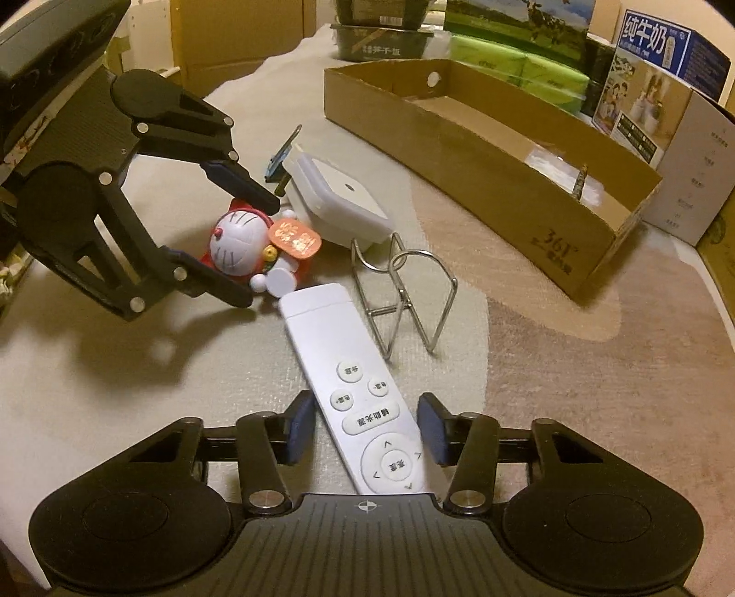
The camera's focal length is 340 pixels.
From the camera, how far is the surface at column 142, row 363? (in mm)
169 mm from the camera.
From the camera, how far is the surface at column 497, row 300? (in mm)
209 mm from the camera.
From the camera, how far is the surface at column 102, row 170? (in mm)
115 mm from the camera.
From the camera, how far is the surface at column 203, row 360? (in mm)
174 mm from the camera.
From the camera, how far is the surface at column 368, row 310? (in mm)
198 mm from the camera.
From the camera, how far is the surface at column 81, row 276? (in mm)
105 mm from the camera.
